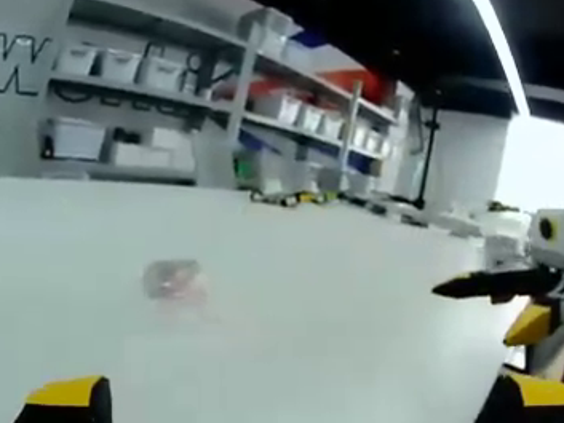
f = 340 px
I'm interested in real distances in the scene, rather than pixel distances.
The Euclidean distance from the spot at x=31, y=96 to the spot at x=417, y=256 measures 247 centimetres.
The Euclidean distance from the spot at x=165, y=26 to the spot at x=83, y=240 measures 225 centimetres.
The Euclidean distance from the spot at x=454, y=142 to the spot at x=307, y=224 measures 514 centimetres.
